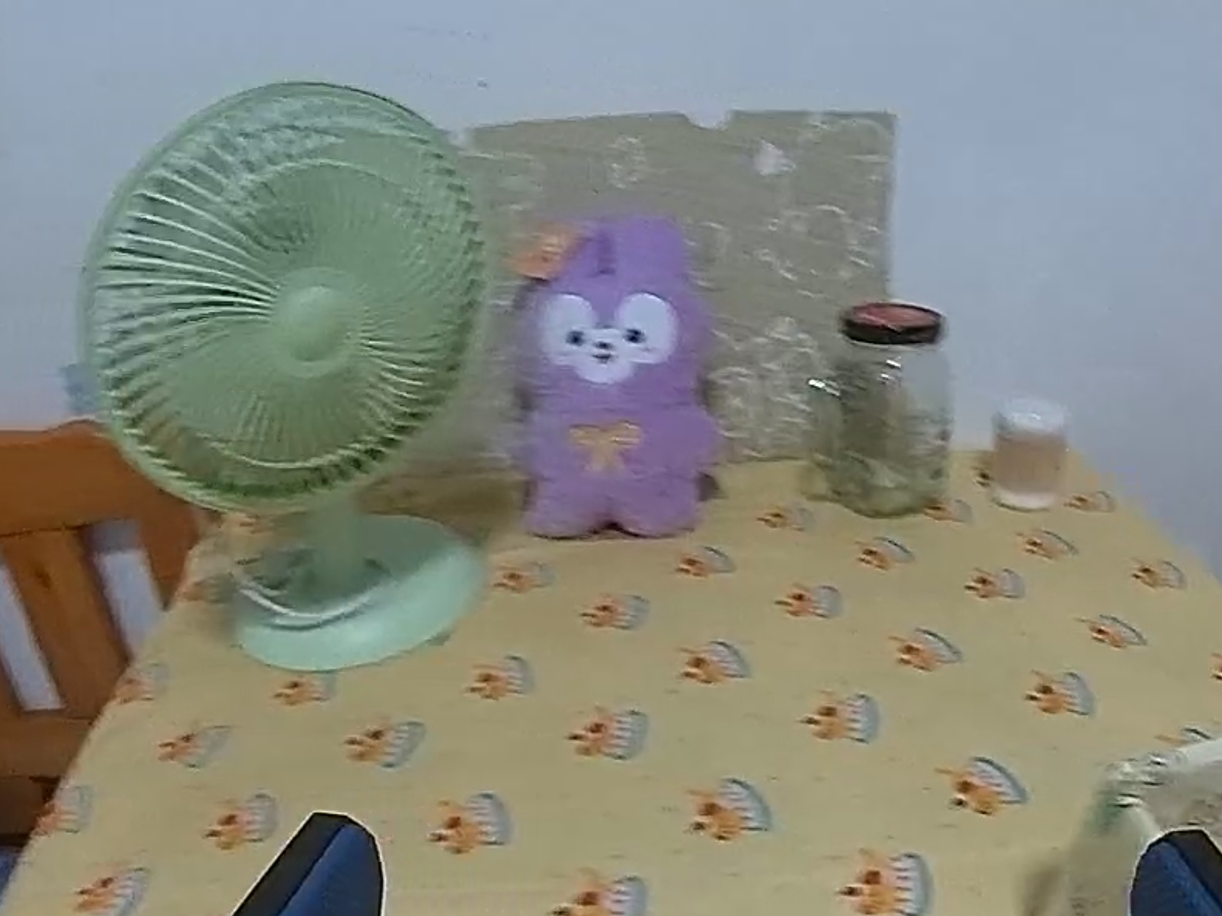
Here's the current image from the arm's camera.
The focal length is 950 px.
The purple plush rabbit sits 0.625 meters from the camera.
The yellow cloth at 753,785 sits 0.431 meters from the camera.
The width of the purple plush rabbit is 0.123 meters.
